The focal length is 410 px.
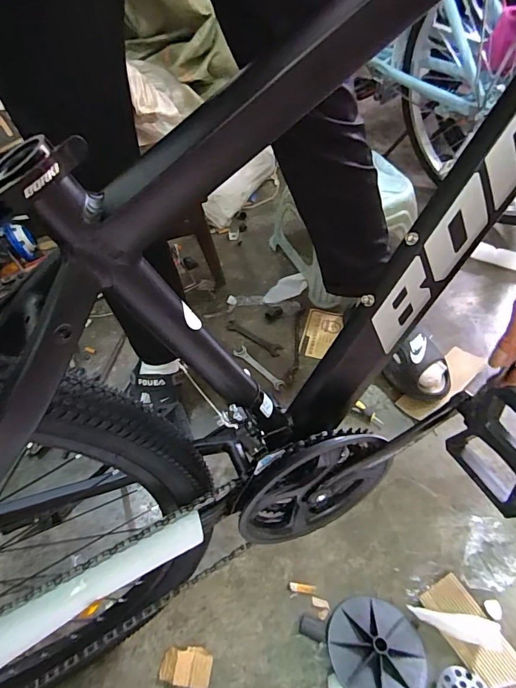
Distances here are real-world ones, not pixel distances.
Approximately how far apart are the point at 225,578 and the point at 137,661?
0.542 feet

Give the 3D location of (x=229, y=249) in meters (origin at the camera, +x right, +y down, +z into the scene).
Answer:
(-0.076, -0.256, 1.095)

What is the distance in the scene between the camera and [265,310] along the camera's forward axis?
3.103ft

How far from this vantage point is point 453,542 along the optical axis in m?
0.669

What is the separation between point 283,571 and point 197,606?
0.478 ft

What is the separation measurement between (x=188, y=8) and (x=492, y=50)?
0.779 meters

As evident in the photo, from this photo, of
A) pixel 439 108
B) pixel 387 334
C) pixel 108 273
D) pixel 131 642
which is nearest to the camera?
pixel 108 273

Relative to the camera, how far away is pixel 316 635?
1.981 ft

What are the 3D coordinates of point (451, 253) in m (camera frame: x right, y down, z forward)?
(0.165, -0.077, 0.349)

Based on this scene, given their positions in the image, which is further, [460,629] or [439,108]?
[439,108]

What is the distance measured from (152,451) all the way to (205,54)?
1.256 metres

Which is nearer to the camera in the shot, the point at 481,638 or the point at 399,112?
the point at 481,638

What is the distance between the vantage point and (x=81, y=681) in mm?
594

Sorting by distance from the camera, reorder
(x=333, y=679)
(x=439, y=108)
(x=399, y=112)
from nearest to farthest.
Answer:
(x=333, y=679) → (x=439, y=108) → (x=399, y=112)

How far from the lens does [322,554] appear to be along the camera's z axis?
674mm

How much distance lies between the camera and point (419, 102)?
1.068 m

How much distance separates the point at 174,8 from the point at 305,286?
0.853 meters

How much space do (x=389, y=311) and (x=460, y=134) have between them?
1.070 meters

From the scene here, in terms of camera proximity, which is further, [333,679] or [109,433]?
[333,679]

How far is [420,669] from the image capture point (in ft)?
1.835

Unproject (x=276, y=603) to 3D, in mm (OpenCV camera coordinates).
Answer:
(29, 402, 632)

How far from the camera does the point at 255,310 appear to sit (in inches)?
37.24

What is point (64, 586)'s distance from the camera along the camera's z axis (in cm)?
36.1
